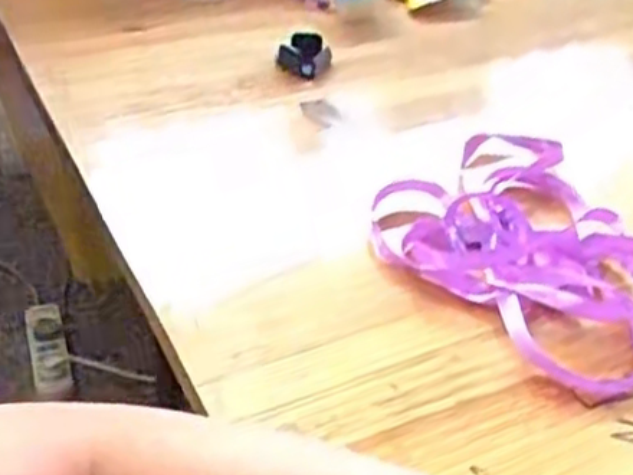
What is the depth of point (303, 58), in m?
0.61
